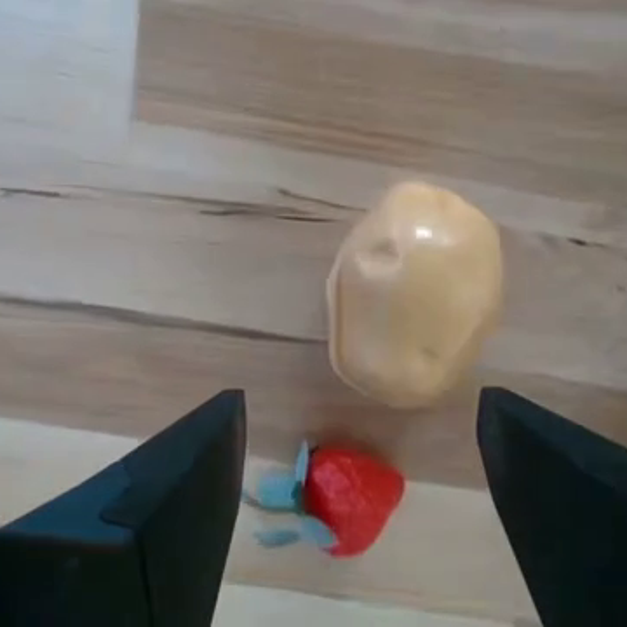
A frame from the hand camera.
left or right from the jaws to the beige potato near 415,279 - Right.
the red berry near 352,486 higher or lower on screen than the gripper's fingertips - Lower.
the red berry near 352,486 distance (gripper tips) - 65mm.
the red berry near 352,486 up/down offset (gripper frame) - 49mm down.
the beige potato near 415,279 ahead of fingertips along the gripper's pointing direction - 38mm.
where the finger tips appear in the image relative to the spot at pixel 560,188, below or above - Below.
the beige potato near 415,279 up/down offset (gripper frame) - 15mm up.
